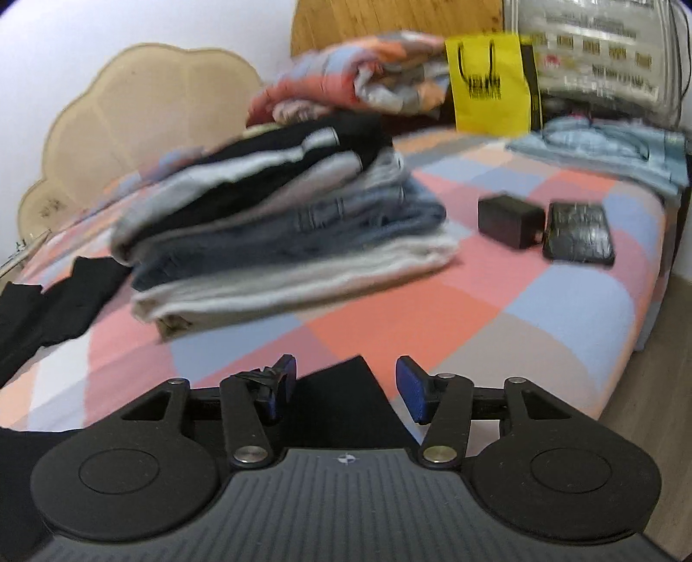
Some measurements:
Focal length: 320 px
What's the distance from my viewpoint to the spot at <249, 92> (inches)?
Approximately 61.1 inches.
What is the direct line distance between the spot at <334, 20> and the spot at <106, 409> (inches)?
Approximately 63.5 inches.
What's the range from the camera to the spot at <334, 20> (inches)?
Approximately 44.3 inches.
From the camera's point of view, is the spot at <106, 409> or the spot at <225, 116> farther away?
The spot at <225, 116>.
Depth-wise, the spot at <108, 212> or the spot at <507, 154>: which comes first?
The spot at <507, 154>.
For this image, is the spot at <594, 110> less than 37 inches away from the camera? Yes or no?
Yes.
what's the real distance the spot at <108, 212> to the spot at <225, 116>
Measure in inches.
Approximately 36.7 inches.
